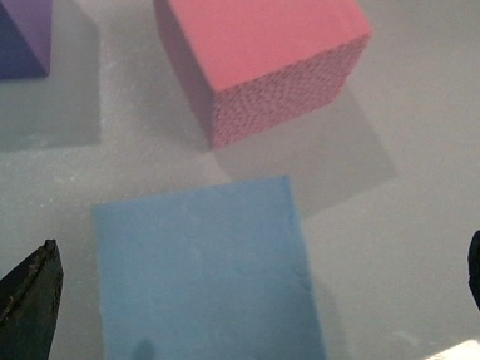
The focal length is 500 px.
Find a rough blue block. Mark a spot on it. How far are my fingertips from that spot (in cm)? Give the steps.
Where the fingertips would meet: pixel (249, 237), depth ≈ 10.2 cm
Rough blue block: pixel (212, 325), depth ≈ 13.4 cm
Forward = object depth − fingertip depth = 13.4 − 10.2 = 3.2 cm
Right of the fingertips ≈ -0.7 cm
Down from the fingertips ≈ 3.1 cm
Distance = √(forward² + right² + down²) = √(3.2² + (-0.7)² + 3.1²) = 4.5 cm
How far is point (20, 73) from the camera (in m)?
0.224
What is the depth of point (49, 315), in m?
0.095
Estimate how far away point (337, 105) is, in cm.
22.9
